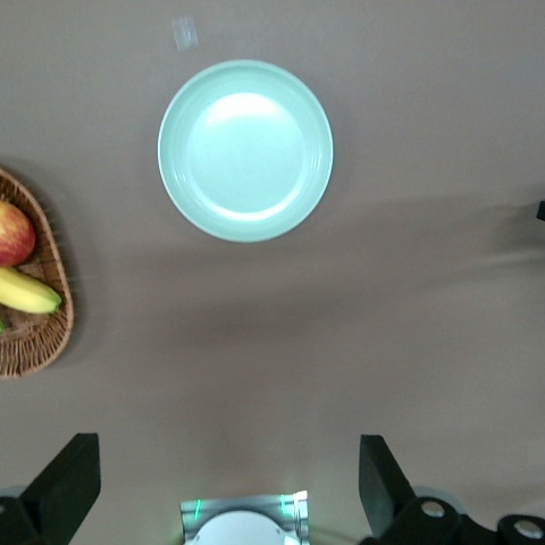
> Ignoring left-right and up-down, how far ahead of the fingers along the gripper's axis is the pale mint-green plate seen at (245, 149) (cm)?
Still 36.4 cm.
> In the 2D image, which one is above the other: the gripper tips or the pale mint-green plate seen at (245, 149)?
In the 2D image, the pale mint-green plate seen at (245, 149) is above the gripper tips.
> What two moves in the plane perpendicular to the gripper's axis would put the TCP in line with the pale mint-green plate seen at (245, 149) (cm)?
Move the gripper 0.6 cm left and 18.0 cm up.
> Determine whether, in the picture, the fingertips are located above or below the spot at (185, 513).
The fingertips appear above the spot at (185, 513) in the picture.
